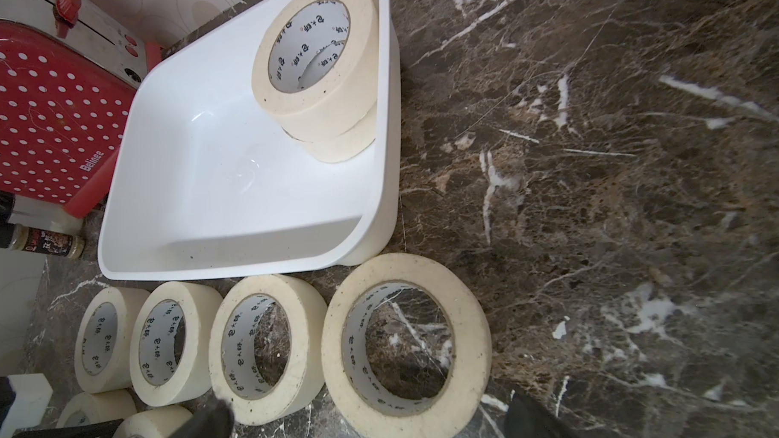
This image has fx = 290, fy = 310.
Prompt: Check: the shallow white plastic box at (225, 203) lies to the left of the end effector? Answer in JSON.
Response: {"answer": true}

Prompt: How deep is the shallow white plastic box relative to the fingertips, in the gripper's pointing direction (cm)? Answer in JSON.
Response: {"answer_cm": 27.2}

